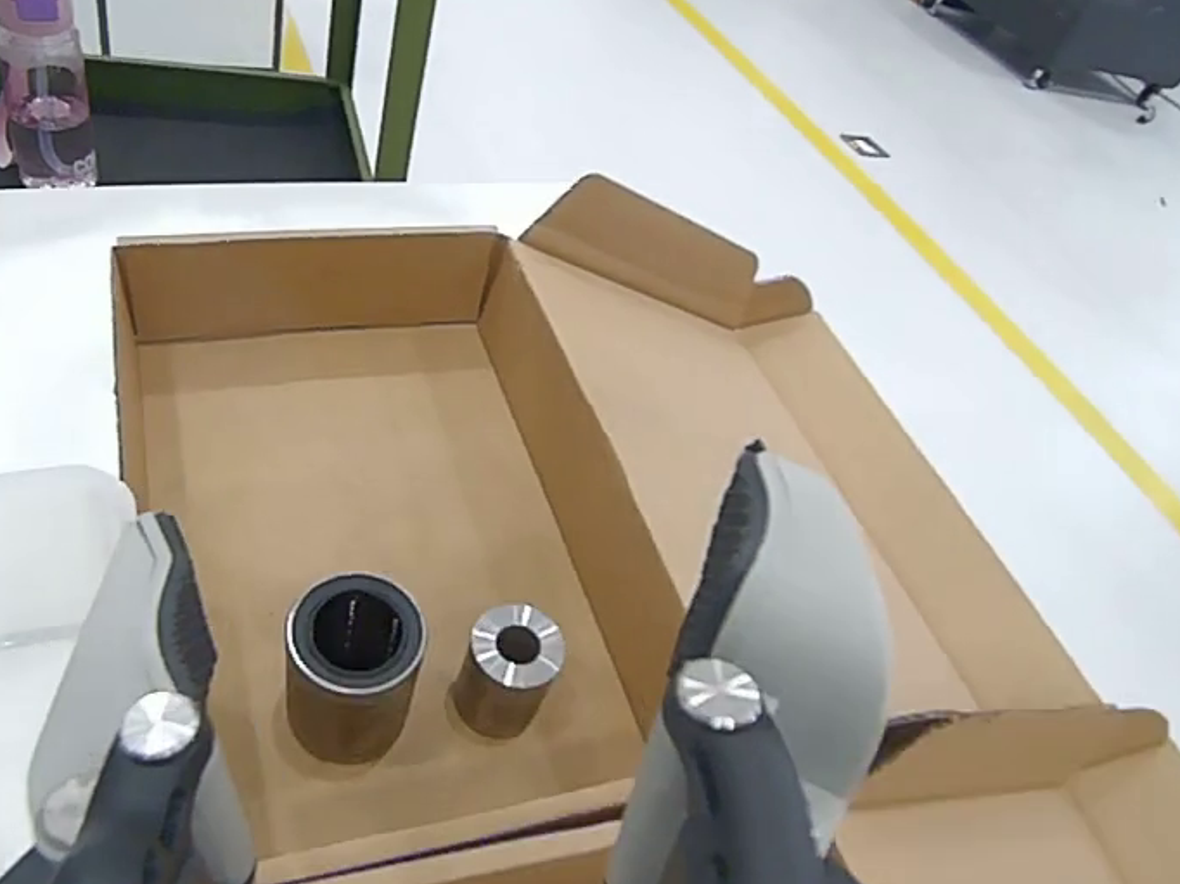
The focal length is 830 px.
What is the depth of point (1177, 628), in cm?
134.1
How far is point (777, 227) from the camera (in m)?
1.858
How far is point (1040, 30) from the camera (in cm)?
286.5
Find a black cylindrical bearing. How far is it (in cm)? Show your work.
Pixel: (353, 635)
Edge pixels: (355, 573), (355, 762)
Size in pixels = 762 − 573 = 189 px
Actual size ≈ 7.8 cm
Depth = focal length × actual size / size in pixels = 830 × 7.8 / 189 = 34.3 cm
